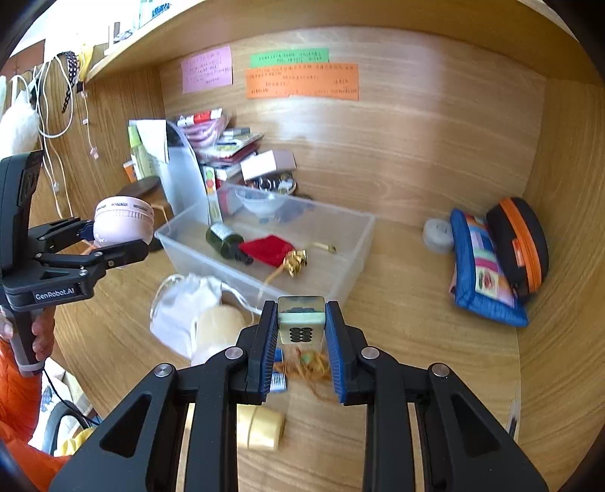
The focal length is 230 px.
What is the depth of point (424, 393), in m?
0.059
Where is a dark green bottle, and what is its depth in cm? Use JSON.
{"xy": [221, 238], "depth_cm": 31.5}
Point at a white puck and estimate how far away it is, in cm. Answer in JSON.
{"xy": [438, 236], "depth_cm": 33.3}
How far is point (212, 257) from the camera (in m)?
0.350
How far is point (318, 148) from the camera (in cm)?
38.6
